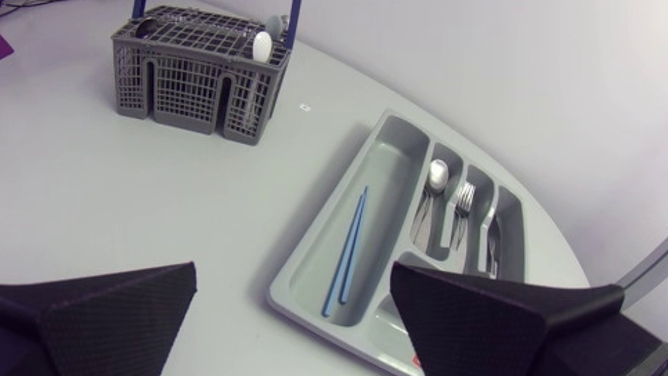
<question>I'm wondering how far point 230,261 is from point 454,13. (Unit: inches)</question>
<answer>roughly 24.5 inches</answer>
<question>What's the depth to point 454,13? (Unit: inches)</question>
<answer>It's 21.7 inches away.</answer>
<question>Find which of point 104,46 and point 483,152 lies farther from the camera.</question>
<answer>Point 483,152 is deeper.</answer>
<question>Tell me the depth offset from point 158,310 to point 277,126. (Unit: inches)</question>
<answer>Point 277,126 sits 15.1 inches further back.</answer>
